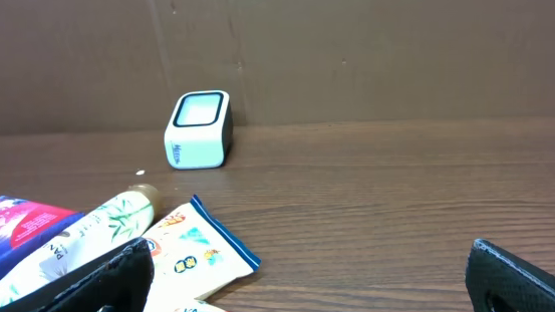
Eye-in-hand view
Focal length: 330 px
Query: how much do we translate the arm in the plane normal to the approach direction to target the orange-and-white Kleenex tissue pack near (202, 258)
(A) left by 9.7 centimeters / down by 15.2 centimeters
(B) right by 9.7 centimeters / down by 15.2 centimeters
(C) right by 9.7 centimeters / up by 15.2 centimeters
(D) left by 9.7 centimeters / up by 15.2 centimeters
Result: (A)
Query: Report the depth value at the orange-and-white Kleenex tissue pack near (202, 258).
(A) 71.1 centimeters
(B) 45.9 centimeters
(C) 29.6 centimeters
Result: (C)
